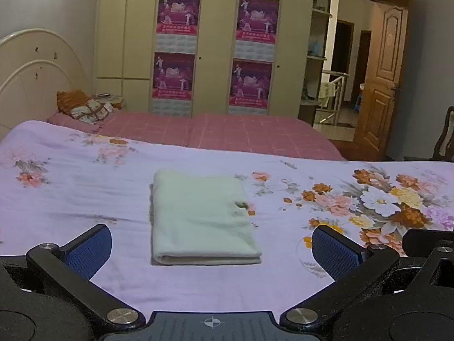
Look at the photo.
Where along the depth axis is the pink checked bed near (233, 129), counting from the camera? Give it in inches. It's about 84.0 in away.
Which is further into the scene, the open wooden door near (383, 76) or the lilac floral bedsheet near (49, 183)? The open wooden door is the farther one.
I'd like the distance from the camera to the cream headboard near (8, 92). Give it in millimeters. Somewhere near 1341 mm.
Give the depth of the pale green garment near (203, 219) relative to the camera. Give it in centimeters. 56.6 cm, roughly.
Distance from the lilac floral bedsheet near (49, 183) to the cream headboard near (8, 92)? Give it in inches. It comes to 41.6 in.
